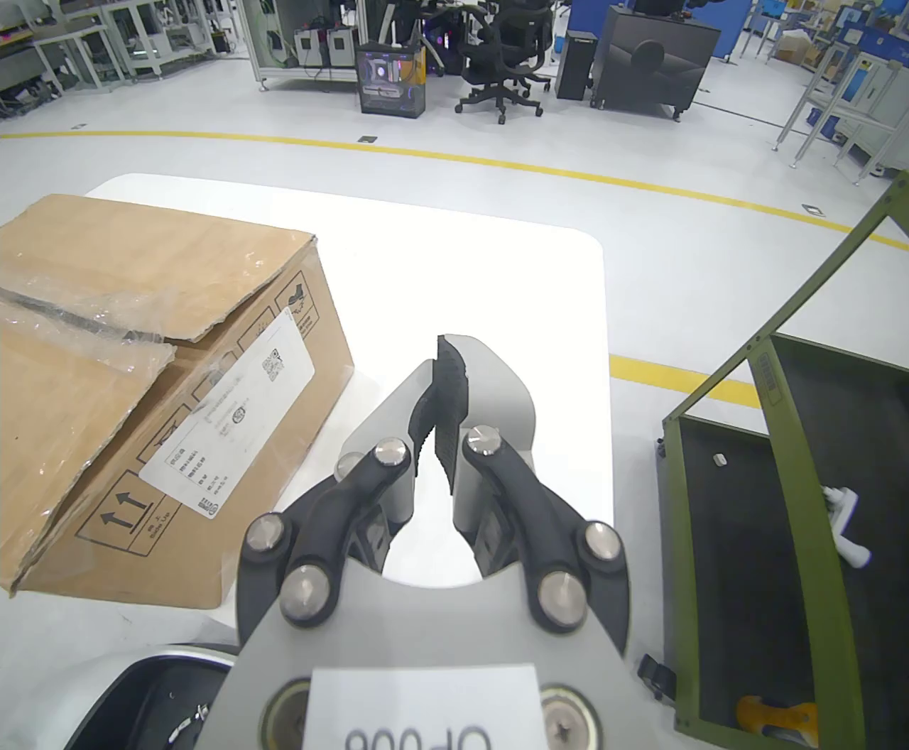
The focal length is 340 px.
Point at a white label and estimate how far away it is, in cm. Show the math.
Pixel: (200, 464)
Endpoints: (174, 497), (303, 341)
Span in pixels = √((303 - 174)² + (497 - 341)²) = 202 px
True span ≈ 13.0 cm
Depth = focal length × true span / span in pixels = 340 × 13.0 / 202 = 21.9 cm
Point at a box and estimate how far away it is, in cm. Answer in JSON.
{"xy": [133, 316], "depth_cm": 19.4}
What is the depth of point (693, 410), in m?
1.073
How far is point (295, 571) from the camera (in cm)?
6.1
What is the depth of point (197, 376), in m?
0.187
